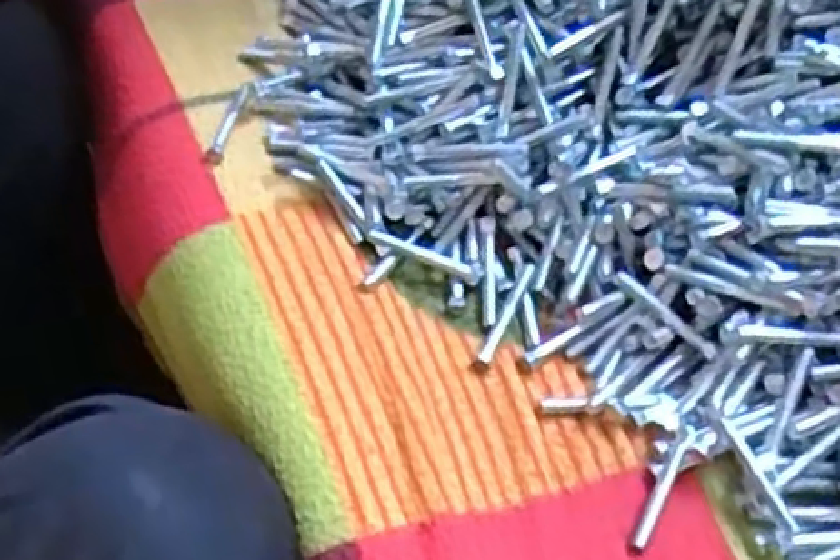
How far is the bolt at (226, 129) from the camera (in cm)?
56.9
